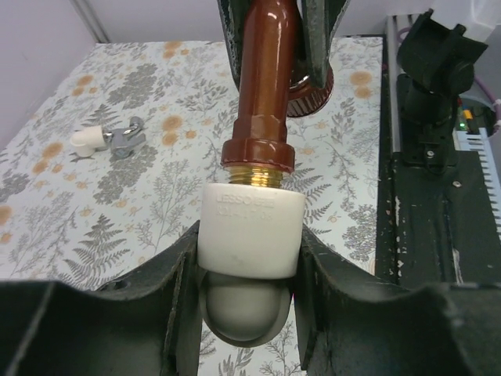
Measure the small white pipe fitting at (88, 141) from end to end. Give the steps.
Real size: about 5.9 cm
Endpoints: (73, 148), (103, 135)
Apparent size = sqrt((103 - 73)^2 + (148 - 135)^2) = 33 px
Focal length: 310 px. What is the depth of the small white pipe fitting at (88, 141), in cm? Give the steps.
Depth = focal length * real size / apparent size = 310 * 5.9 / 33 = 55.4 cm
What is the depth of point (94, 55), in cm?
76.5
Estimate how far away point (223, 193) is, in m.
0.099
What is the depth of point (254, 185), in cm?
10.2
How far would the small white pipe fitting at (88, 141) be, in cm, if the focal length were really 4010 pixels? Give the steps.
Depth = focal length * real size / apparent size = 4010 * 5.9 / 33 = 716.9 cm
